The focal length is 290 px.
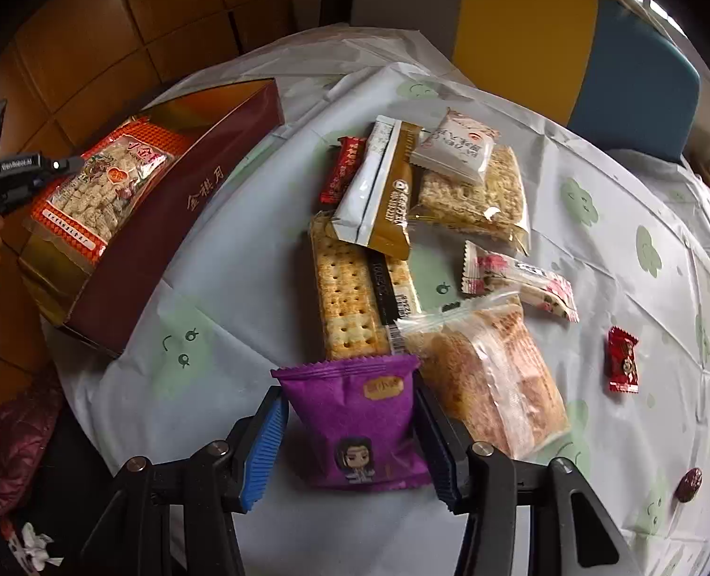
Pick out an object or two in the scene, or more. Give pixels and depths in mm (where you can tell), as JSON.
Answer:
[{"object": "purple packet", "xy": [356, 429], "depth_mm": 92}, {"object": "bench", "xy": [638, 88]}, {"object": "box", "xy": [177, 194], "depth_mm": 153}]

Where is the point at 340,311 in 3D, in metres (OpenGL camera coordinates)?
(-0.007, -0.011, -0.136)

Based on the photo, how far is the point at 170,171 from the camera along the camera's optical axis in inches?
5.57

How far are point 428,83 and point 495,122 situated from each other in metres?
0.10

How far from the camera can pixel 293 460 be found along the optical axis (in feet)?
0.39

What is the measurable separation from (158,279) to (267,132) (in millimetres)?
153

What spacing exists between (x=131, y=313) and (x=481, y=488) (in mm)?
194

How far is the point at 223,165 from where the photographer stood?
0.18 metres

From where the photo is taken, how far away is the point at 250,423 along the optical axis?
0.08 meters

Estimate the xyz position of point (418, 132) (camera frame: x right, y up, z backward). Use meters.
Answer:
(0.049, 0.123, -0.201)

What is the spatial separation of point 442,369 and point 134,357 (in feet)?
0.60

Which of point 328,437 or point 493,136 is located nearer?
point 328,437

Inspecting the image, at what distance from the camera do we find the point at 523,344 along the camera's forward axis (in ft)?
0.39

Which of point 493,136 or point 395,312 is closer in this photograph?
point 395,312

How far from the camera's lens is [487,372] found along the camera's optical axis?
0.11 m

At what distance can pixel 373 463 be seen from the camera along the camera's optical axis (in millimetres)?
93

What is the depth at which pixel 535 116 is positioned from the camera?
0.878ft

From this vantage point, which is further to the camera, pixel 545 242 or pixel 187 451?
pixel 545 242
